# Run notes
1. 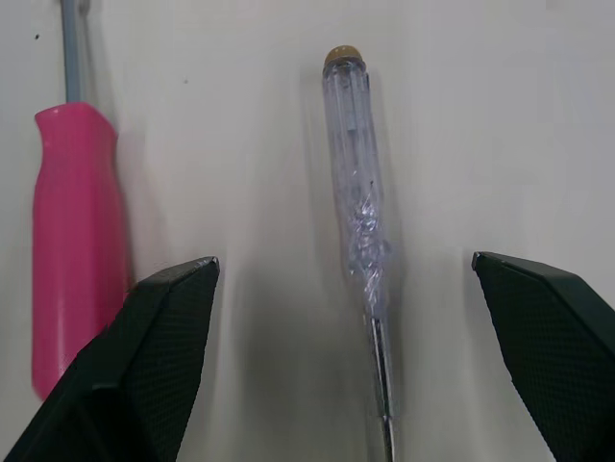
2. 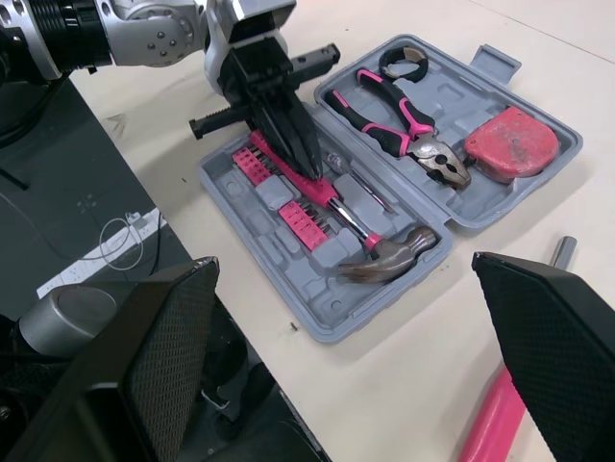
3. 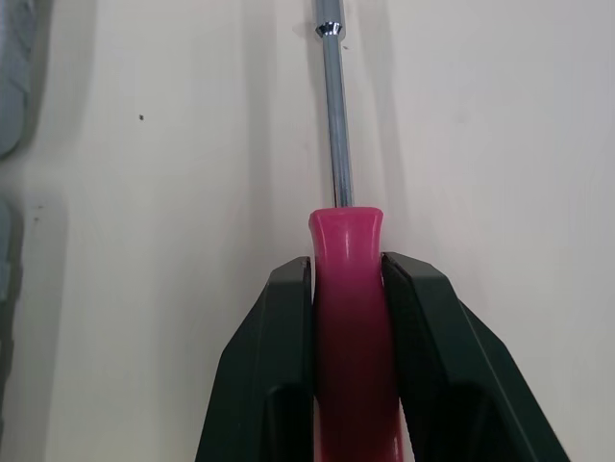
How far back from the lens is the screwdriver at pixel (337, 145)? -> 118 mm
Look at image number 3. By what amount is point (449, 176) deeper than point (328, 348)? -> 56 mm
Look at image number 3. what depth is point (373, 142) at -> 139 mm
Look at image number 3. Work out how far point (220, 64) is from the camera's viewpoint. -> 151 mm
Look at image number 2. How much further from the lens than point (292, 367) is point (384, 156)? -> 49 mm
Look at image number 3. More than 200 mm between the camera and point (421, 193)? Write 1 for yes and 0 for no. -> 0
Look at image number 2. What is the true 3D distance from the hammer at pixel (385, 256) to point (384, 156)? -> 91 mm
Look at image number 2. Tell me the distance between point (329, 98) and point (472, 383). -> 267 mm
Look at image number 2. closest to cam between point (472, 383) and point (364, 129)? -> point (472, 383)
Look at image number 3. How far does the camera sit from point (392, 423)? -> 76 mm
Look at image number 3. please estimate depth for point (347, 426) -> 75 mm
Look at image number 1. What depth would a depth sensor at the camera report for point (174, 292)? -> 73 mm
